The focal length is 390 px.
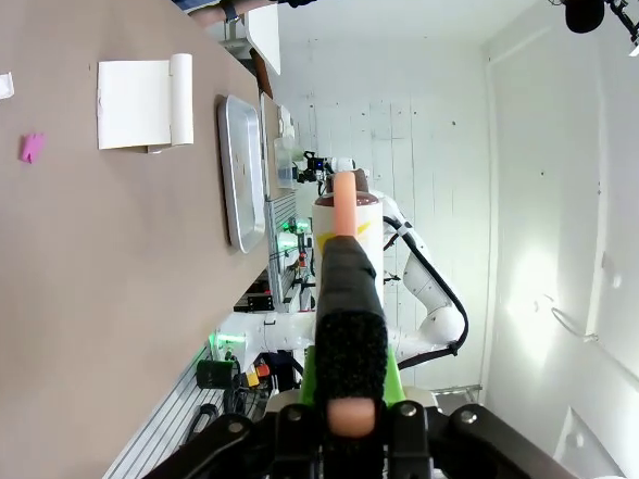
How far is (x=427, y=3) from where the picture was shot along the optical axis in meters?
2.676

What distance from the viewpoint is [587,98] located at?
1.878 meters

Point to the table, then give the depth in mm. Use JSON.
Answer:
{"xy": [89, 298], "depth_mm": 359}

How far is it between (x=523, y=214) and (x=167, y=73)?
317.8cm

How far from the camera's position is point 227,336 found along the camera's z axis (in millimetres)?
1080

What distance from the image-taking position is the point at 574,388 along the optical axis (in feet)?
6.910

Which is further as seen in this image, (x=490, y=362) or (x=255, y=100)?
(x=490, y=362)

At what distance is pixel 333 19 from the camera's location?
10.172 ft

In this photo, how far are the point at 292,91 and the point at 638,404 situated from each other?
3.746m

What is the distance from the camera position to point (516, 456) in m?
0.076

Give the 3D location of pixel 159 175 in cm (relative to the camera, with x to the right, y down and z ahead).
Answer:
(-23.2, -9.3, 53.6)

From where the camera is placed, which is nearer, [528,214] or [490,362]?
[528,214]

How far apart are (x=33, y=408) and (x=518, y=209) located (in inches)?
136.10

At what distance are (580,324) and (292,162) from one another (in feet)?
6.946

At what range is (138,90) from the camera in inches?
15.48

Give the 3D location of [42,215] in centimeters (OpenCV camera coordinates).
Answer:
(-24.7, -2.1, 29.3)

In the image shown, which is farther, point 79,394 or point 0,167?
point 79,394

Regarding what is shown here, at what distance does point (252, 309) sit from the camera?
7.512 feet
